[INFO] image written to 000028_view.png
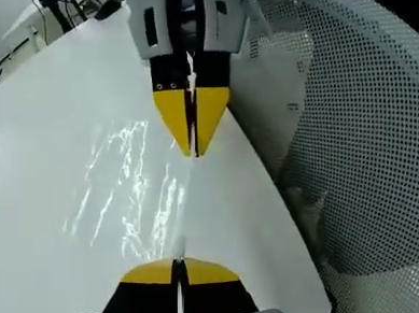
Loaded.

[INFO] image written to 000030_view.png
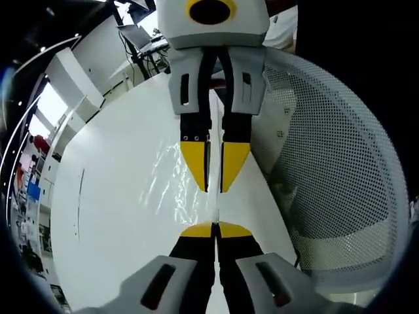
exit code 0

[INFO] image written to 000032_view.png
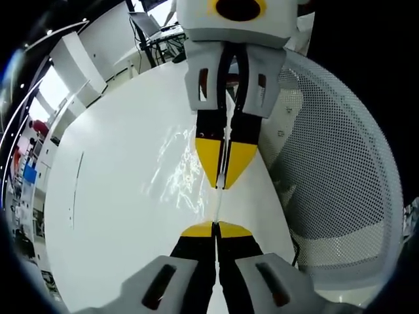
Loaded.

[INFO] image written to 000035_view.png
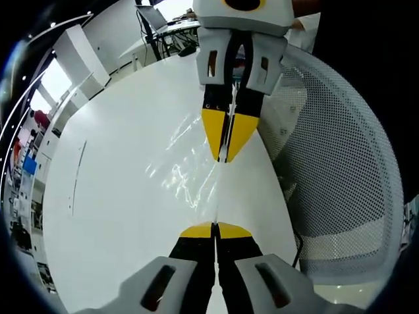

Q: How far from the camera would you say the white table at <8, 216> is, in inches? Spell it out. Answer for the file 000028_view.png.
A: ten inches
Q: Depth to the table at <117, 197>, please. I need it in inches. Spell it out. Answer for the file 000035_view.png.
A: ten inches
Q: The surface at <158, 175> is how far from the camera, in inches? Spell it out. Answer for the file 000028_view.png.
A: ten inches
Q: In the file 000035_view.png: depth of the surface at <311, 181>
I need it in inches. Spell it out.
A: seven inches
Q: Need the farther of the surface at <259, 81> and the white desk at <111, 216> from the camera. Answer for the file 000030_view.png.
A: the white desk at <111, 216>
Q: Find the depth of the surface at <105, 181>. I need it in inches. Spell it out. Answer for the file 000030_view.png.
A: twelve inches
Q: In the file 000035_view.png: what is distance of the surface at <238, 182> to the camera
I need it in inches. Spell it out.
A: nine inches
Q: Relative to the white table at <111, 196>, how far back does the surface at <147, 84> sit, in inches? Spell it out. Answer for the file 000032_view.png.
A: nine inches
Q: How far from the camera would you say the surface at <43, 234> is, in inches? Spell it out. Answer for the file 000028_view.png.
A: nine inches
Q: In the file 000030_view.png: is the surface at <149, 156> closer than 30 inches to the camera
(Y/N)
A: Y
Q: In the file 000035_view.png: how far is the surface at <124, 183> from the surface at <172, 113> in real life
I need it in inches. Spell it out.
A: eight inches
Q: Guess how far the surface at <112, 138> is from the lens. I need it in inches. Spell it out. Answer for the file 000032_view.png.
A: fourteen inches
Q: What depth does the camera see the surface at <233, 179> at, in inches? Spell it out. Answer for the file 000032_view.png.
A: five inches
